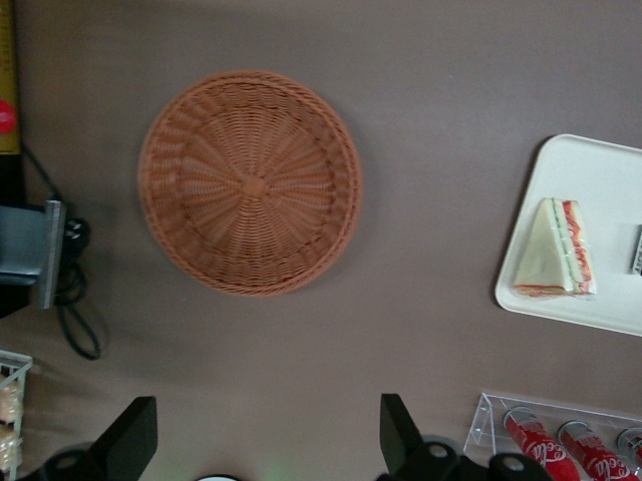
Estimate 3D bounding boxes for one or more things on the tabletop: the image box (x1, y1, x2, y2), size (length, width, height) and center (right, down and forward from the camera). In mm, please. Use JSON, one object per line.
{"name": "brown wicker basket", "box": [139, 71, 362, 296], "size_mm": [283, 279, 53], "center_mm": [-91, -72, 535]}

